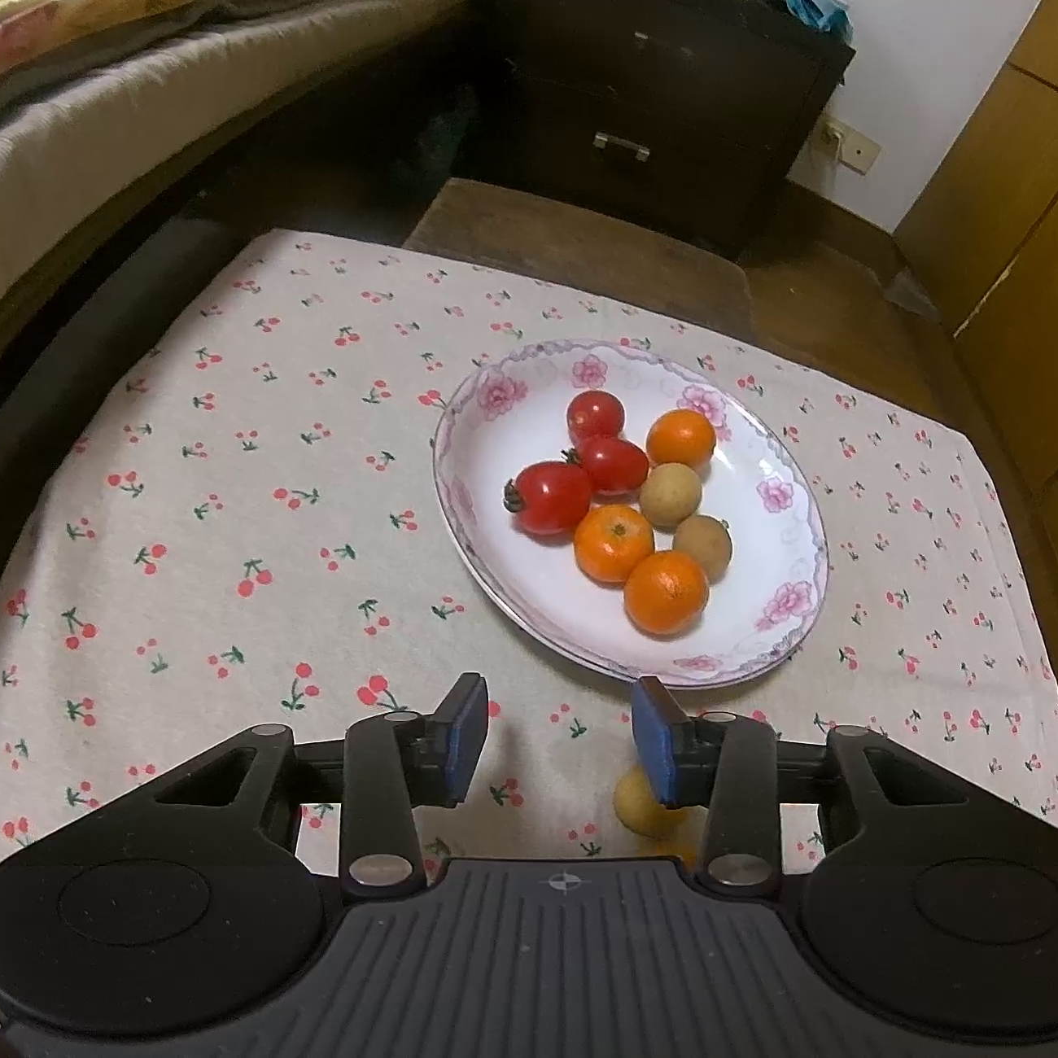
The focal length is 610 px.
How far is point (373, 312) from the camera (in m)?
0.318
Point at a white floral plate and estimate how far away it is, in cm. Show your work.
Location: (504, 420)
Opposite edges: (454, 394), (804, 634)
Apparent size = √((804 - 454)² + (634 - 394)²) = 424 px
Physical size ≈ 18.0 cm
Distance = focal length × physical size / apparent size = 610 × 18.0 / 424 = 25.9 cm
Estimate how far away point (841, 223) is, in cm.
120.6
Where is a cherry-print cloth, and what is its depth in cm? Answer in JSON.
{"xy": [238, 553], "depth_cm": 21.7}
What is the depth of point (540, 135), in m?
0.832
